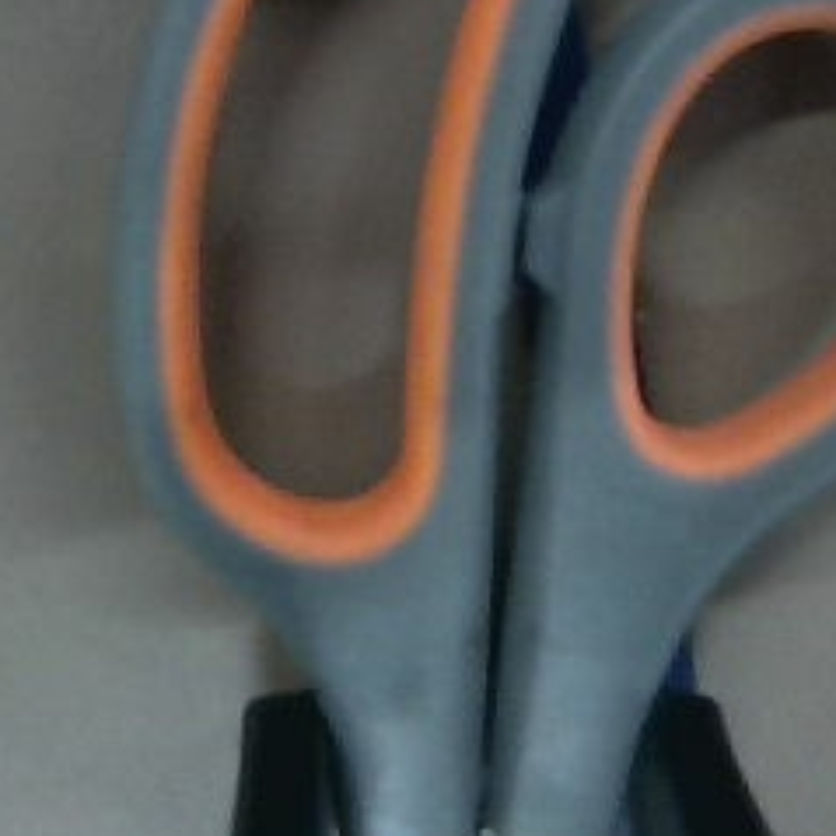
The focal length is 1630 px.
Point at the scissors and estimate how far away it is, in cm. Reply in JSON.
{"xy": [484, 757], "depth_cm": 14.7}
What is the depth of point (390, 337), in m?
0.152
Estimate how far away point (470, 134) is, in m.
0.140
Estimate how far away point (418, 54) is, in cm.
14.8
